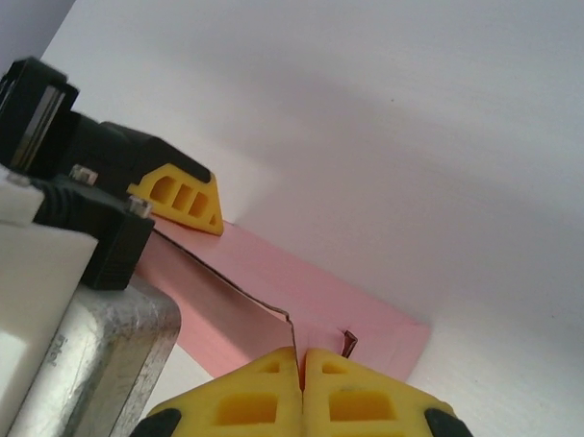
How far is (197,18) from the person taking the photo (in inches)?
14.73

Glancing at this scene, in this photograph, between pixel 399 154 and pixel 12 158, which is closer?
pixel 12 158

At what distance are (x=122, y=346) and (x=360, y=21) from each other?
10.86 inches

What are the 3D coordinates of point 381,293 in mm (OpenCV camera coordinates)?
(50, 42, 210)

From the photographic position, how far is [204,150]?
1.027 feet

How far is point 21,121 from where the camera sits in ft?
0.353

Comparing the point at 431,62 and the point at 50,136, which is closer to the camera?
the point at 50,136

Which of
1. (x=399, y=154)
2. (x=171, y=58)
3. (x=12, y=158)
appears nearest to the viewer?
(x=12, y=158)

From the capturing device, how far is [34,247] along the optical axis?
61mm

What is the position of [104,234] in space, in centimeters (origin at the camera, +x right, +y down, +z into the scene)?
(-3.6, 0.3, 7.3)

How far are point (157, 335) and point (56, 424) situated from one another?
2.3 cm

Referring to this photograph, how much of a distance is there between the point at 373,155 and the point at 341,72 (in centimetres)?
7.4

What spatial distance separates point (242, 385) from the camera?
0.072 metres

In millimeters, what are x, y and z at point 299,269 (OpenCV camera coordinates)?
(5, 30, 220)

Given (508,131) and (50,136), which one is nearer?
(50,136)

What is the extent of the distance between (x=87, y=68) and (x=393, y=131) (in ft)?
1.312

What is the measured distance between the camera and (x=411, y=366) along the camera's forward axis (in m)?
0.186

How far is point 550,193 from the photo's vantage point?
7.27 inches

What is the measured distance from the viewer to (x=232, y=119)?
0.308 meters

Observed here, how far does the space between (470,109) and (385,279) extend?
0.364 ft

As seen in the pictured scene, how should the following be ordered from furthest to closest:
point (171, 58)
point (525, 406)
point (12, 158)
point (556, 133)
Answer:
point (171, 58)
point (556, 133)
point (525, 406)
point (12, 158)

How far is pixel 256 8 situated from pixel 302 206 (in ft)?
0.664

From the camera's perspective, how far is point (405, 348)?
173mm
